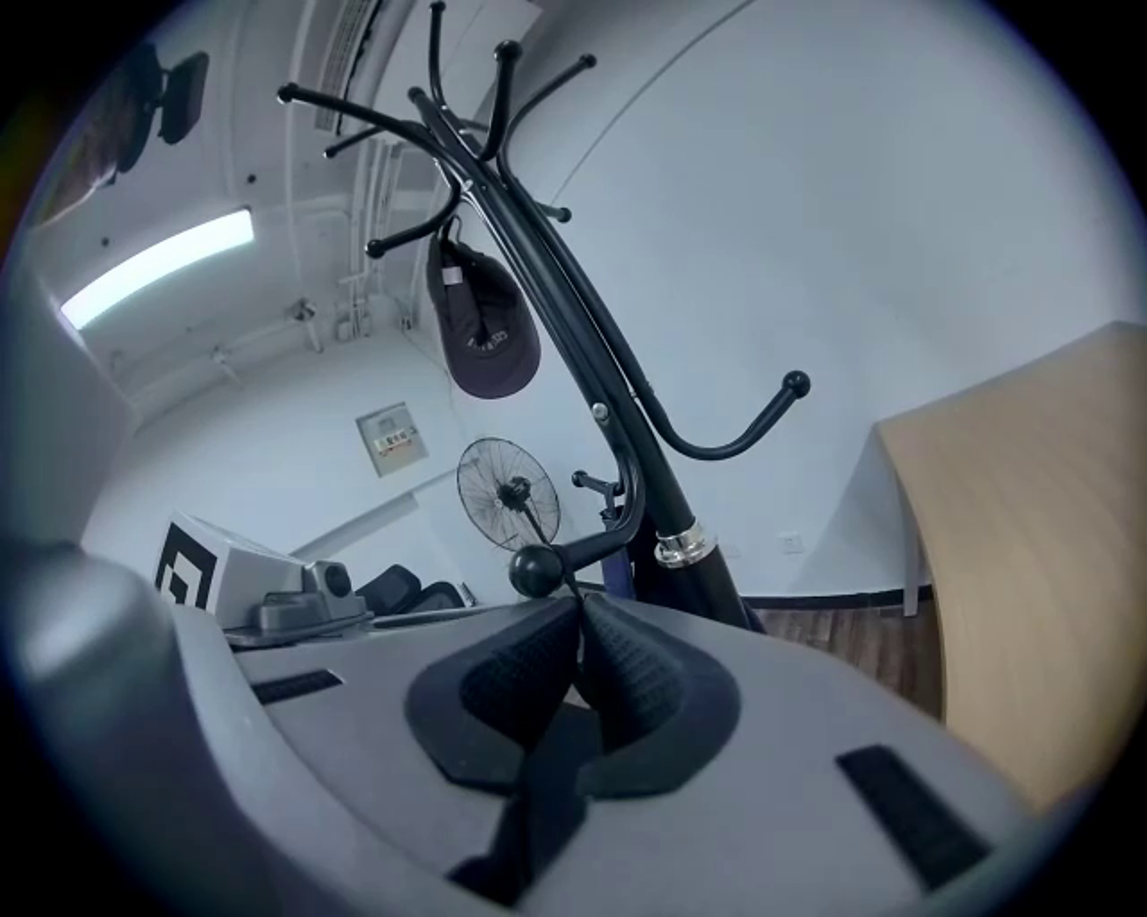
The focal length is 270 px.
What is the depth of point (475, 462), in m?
1.726
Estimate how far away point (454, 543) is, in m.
2.310
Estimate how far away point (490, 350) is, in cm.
40.3
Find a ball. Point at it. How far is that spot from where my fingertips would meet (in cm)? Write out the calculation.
Where the fingertips would meet: pixel (562, 590), depth ≈ 10.7 cm
Ball: pixel (533, 570), depth ≈ 11.5 cm
Forward = object depth - fingertip depth = 11.5 - 10.7 = 0.8 cm
Right of the fingertips ≈ -1.3 cm
Down from the fingertips ≈ -0.5 cm
Total distance = √(forward² + right² + down²) = √(0.8² + (-1.3)² + (-0.5)²) = 1.6 cm
